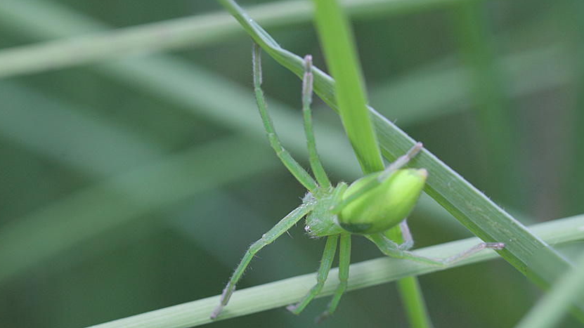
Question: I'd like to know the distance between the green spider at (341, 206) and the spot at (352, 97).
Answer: ~0.020 m

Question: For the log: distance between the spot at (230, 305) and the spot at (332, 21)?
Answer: ~0.027 m

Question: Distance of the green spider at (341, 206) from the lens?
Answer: ~0.066 m

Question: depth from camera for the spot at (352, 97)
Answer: ~0.048 m

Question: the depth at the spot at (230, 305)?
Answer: ~0.057 m

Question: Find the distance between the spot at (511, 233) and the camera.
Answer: ~0.052 m

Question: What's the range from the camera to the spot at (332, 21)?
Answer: ~0.043 m

